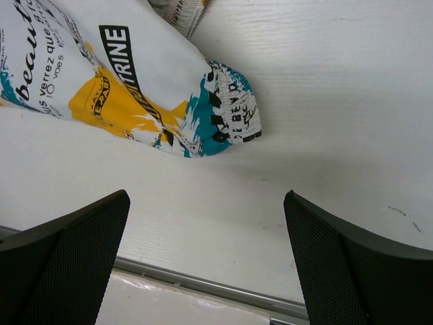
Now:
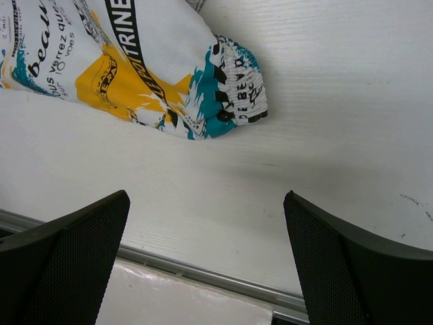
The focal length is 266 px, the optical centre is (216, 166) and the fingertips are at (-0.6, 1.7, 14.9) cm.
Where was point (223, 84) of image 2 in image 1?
[218, 108]
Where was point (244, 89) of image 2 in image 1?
[238, 111]
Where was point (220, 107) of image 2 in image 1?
[215, 129]
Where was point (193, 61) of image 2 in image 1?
[188, 88]
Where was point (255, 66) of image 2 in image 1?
[248, 89]
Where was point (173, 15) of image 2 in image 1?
[168, 48]
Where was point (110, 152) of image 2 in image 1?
[106, 168]
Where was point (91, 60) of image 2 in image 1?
[82, 82]
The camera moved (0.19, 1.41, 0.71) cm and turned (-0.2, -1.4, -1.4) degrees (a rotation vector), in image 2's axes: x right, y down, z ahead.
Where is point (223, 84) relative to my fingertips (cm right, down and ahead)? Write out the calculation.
In image 1: (218, 108)
Lens distortion: small
Without the rotation = (218, 108) rotated by (0.2, 1.4, 1.4) degrees = (226, 107)
Parallax in y = 107 − 84 = 23 px
Pixels from centre = 107 − 166 = -59 px
Depth = (focal length × move down − pixels from centre × move ahead) / parallax = (266 × 1.41 − (-59) × 0.71) / 23 = (375.06 − (-41.89)) / 23 = 416.95 / 23 = 18.1 cm
Right of the camera = (x − centre x) × depth / focal length = (223 − 216) × 18.1 / 266 = 0.5 cm
Down from the camera = (y − centre y) × depth / focal length = (84 − 166) × 18.1 / 266 = -5.6 cm
Offset = (right, down, depth) − fingertips = (0.5, -5.6, 18.1) − (-0.6, 1.7, 14.9) = (1.1, -7.3, 3.2) cm
Is that point where the fingertips would close? no
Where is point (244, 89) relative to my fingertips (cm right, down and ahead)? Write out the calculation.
In image 1: (238, 111)
Lens distortion: small
Without the rotation = (238, 111) rotated by (0.2, 1.4, 1.4) degrees = (246, 111)
Parallax in y = 111 − 89 = 22 px
Pixels from centre = 111 − 166 = -55 px
Depth = (focal length × move down − pixels from centre × move ahead) / parallax = (266 × 1.41 − (-55) × 0.71) / 22 = (375.06 − (-39.05)) / 22 = 414.11 / 22 = 18.8 cm
Right of the camera = (x − centre x) × depth / focal length = (244 − 216) × 18.8 / 266 = 2.0 cm
Down from the camera = (y − centre y) × depth / focal length = (89 − 166) × 18.8 / 266 = -5.4 cm
Offset = (right, down, depth) − fingertips = (2.0, -5.4, 18.8) − (-0.6, 1.7, 14.9) = (2.6, -7.1, 3.9) cm
Is that point where the fingertips would close? no
